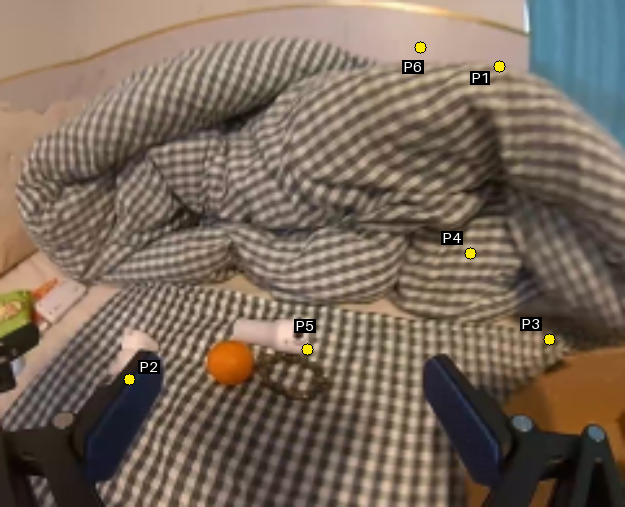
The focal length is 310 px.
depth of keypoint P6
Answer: 939 millimetres
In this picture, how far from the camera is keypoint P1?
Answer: 256 millimetres
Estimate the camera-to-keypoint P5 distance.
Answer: 371 millimetres
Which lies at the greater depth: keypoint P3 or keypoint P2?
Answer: Keypoint P3
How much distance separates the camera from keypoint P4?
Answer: 386 millimetres
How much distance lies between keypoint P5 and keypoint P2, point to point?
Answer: 305 millimetres
